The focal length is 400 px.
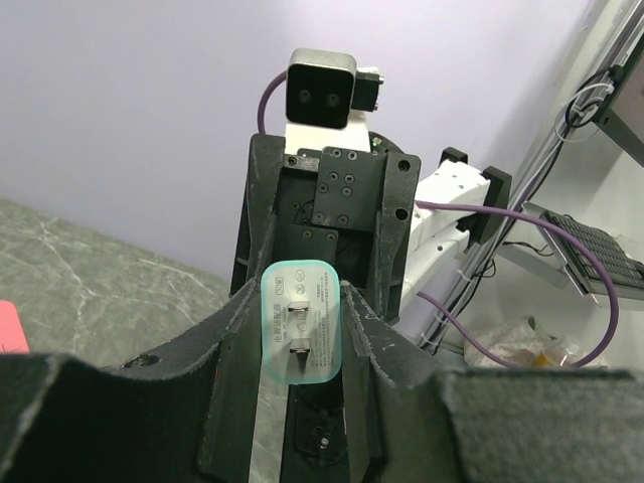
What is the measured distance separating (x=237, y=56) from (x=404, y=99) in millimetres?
291

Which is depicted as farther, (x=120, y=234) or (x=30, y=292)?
(x=120, y=234)

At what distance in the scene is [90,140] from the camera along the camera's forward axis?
2.327 feet

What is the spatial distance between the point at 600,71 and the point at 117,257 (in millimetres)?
840

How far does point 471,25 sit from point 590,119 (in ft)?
0.78

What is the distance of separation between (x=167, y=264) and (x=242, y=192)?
196 mm

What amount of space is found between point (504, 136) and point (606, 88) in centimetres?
16.0

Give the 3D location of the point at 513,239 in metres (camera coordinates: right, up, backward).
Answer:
(0.386, 0.008, -0.783)

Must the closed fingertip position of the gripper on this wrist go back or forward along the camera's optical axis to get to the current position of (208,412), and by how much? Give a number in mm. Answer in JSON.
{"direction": "back", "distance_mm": 80}

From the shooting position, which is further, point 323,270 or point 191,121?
point 191,121

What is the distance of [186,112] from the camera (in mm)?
691

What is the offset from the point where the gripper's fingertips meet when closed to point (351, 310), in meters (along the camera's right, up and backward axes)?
(0.015, -0.001, 0.035)

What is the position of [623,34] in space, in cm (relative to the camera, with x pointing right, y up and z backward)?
(44.9, 31.0, -57.9)

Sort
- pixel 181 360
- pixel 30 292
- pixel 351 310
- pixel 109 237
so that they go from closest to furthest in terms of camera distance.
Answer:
pixel 181 360, pixel 351 310, pixel 30 292, pixel 109 237

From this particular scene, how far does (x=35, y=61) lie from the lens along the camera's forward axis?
66.4cm

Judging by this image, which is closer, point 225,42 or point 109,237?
point 225,42

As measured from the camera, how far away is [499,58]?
0.65 metres

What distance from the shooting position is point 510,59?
0.65 m

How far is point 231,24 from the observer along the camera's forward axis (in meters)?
0.64

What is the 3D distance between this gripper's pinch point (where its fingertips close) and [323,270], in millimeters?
21

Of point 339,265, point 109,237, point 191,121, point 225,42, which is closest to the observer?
point 339,265

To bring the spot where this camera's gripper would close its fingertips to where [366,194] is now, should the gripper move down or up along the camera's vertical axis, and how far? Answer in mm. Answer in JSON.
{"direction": "up", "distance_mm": 48}

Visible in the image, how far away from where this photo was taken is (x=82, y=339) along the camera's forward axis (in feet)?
1.66

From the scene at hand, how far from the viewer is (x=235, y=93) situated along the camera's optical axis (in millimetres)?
680

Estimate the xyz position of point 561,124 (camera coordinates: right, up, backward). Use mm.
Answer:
(397, 197, -641)

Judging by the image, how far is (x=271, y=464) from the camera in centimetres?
45.6
